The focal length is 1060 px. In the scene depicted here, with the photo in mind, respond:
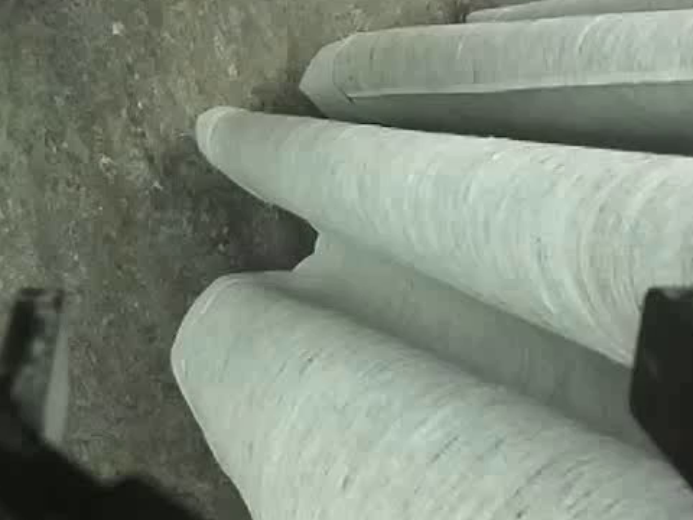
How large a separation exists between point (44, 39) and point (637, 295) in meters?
0.998

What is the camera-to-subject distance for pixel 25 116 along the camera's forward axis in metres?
1.163

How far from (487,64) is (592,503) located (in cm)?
31.0

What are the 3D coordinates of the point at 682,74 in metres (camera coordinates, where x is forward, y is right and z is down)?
(0.438, 0.127, -0.073)

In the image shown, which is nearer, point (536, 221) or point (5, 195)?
point (536, 221)

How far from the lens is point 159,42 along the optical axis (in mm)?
1190

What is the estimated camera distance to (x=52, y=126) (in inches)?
46.10

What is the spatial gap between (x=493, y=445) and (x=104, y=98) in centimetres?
91.4

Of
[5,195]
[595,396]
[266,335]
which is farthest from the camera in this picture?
[5,195]

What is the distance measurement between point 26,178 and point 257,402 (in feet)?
2.404

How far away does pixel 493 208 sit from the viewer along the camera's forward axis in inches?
14.25

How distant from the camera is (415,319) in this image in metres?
0.613

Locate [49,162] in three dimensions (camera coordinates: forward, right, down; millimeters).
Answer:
(1174, -338, -111)

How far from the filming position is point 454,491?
35.0cm

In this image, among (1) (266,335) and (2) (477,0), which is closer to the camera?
(1) (266,335)

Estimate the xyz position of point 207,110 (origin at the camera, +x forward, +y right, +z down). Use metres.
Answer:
(1.209, -0.160, -0.172)

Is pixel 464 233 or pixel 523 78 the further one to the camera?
pixel 523 78

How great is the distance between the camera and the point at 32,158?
1.169 meters

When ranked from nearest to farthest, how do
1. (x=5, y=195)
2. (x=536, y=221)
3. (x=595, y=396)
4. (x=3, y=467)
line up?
(x=3, y=467) < (x=536, y=221) < (x=595, y=396) < (x=5, y=195)

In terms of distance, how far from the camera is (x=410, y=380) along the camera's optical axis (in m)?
0.449

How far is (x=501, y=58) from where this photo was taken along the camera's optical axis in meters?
0.559

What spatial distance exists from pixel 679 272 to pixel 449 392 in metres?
0.166

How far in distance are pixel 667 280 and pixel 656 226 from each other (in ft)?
0.046
